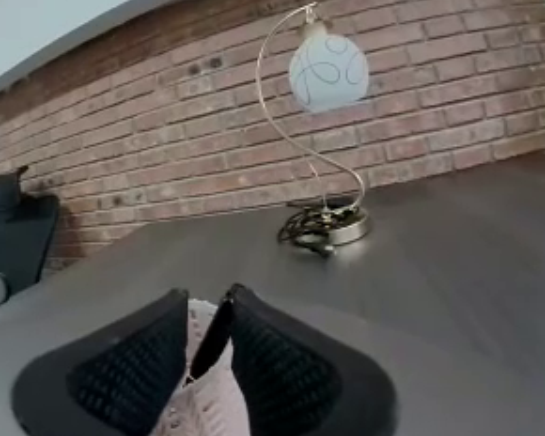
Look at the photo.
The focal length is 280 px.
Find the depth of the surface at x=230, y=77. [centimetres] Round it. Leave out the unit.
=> 73
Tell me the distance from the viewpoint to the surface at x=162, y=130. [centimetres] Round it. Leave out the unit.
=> 80
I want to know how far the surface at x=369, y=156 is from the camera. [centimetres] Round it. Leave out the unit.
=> 74
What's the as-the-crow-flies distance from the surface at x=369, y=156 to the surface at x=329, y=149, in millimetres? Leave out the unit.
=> 107
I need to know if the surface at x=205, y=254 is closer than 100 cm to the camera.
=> Yep
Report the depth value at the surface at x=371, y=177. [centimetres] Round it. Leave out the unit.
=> 76
